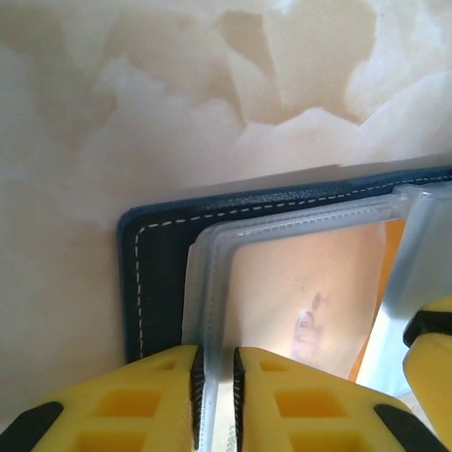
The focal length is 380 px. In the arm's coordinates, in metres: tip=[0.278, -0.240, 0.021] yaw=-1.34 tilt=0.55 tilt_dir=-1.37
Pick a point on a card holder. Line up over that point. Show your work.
Card holder: pixel (153, 269)
Going straight down, the gripper lands at: (215, 360)
Error right in the picture: about -0.013 m
Error up in the picture: about 0.029 m
Picture right, in the arm's axes = (cos(yaw), sin(yaw)) = (cos(-1.34), sin(-1.34)) = (0.229, -0.973)
Picture up, in the arm's axes = (-sin(yaw), cos(yaw)) = (0.973, 0.229)
Move = error right * picture right + error up * picture up = -0.013 * (0.229, -0.973) + 0.029 * (0.973, 0.229) = (0.025, 0.019) m
New position = tip + move = (0.278, -0.240) + (0.025, 0.019) = (0.303, -0.221) m
Length of the move = sqrt(0.025^2 + 0.019^2) = 0.031 m
Lined up before the move (within 0.02 m)? 0.031 >= 0.02, so no
